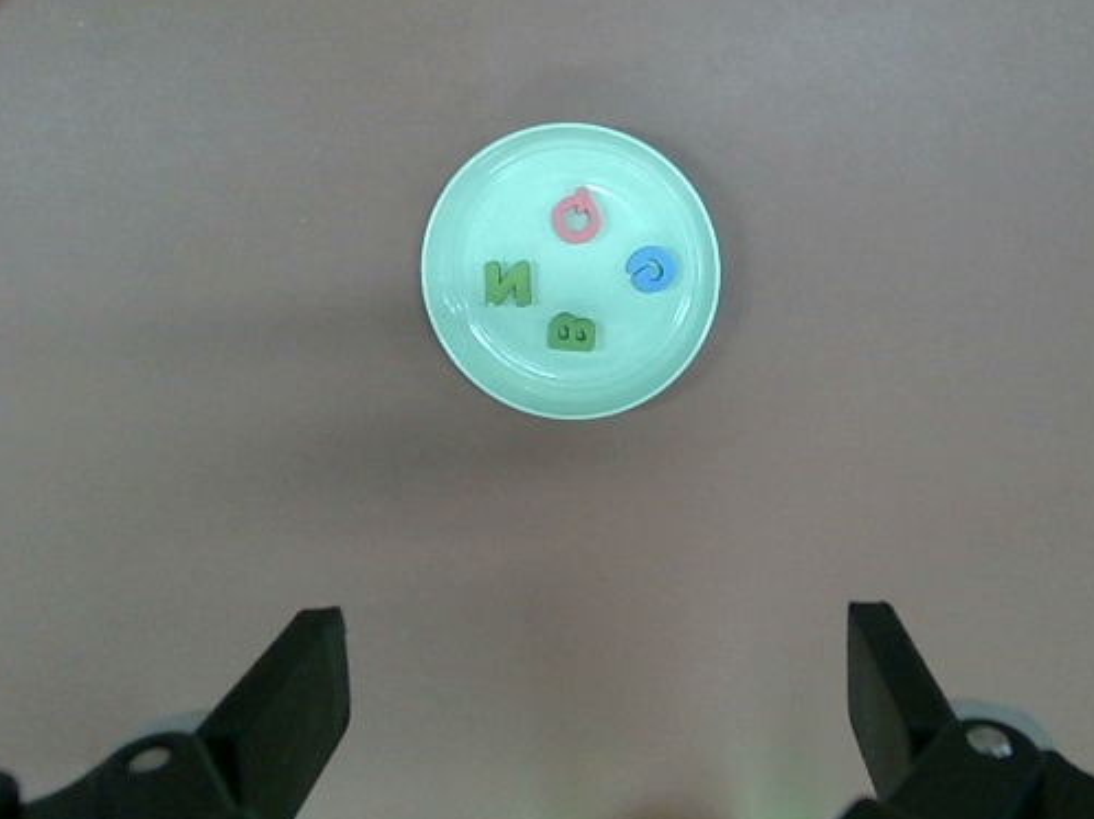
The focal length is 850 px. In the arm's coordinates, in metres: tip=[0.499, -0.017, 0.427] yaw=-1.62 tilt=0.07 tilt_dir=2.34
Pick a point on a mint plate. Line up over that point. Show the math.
Mint plate: at (473, 220)
Where the gripper would land: (659, 296)
Error right in the image ≈ -0.126 m
Error up in the image ≈ 0.053 m
Image right, in the arm's axes = (cos(yaw), sin(yaw)) = (cos(-1.62), sin(-1.62)) = (-0.049, -0.999)
Image up, in the arm's axes = (-sin(yaw), cos(yaw)) = (0.999, -0.049)
Move = error right × image right + error up × image up = -0.126 × (-0.049, -0.999) + 0.053 × (0.999, -0.049) = (0.059, 0.123) m
Goal = tip + move = (0.499, -0.017) + (0.059, 0.123) = (0.558, 0.106) m
Length of the move = √(0.059² + 0.123²) = 0.136 m
Lined up to begin with (within 0.02 m)? 0.136 ≥ 0.02, so no
